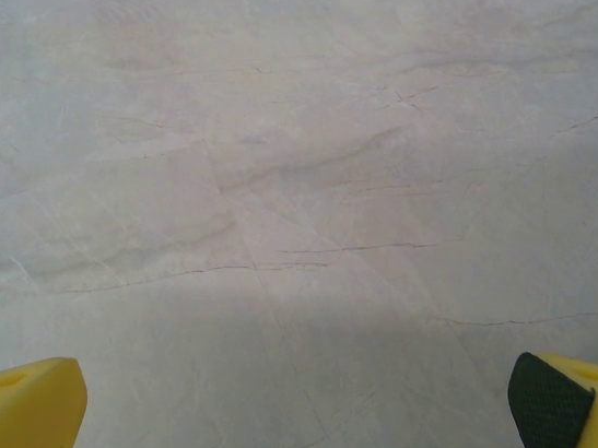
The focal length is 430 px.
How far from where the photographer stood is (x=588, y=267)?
164 mm

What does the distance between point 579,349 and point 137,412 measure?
0.153 metres

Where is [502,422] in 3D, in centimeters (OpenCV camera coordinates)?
(6.4, 6.2, 13.6)

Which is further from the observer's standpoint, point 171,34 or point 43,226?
point 171,34

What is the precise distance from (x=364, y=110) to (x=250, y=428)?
0.161m

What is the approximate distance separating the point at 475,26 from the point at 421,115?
0.298 ft

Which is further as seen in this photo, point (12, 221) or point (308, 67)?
point (308, 67)

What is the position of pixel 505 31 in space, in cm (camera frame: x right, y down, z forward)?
(12.5, -11.7, 25.8)

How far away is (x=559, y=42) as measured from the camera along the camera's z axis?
0.813 feet

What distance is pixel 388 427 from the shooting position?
5.42 inches

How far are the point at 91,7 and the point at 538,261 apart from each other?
0.350 meters

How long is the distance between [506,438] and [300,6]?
0.280 m

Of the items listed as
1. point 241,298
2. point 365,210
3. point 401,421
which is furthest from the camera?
point 365,210

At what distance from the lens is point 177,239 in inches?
7.41

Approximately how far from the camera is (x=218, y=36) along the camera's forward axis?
283mm

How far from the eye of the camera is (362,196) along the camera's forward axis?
0.194m

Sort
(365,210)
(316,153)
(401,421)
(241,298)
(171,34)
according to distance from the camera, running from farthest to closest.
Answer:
(171,34), (316,153), (365,210), (241,298), (401,421)

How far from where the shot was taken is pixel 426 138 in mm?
211

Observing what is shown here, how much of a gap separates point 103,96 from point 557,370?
0.263 metres

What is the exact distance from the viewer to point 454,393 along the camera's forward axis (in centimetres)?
14.2

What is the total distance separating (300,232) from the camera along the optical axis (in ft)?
0.608

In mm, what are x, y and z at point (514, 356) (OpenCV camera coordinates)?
(73, 45, 147)

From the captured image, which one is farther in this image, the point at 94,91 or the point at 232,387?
the point at 94,91
